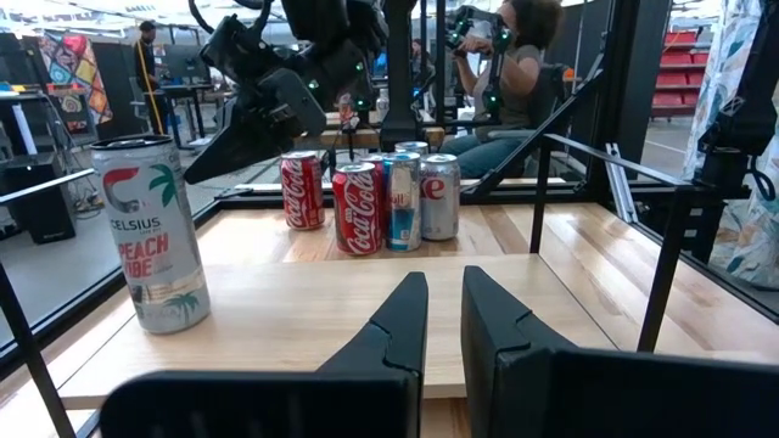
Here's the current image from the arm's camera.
(1) If the arm is centered on the silver-and-white aluminium drink can @ (136, 163) and needs to be centered on the red can @ (301, 170), does it move left or right in the camera view?
Solution: right
(2) To place a cup beside the silver-and-white aluminium drink can @ (136, 163) on the side away from the red can @ (301, 170), should it go left or right of the silver-and-white aluminium drink can @ (136, 163) in the image?
Solution: left
(3) Which would a lidar pulse from the camera bounce back from sooner: the red can @ (301, 170) or the silver-and-white aluminium drink can @ (136, 163)?
Solution: the silver-and-white aluminium drink can
(4) In a camera coordinate system whose z axis points into the scene, would the silver-and-white aluminium drink can @ (136, 163) sit at a lower z than the red can @ (301, 170)?
Solution: yes
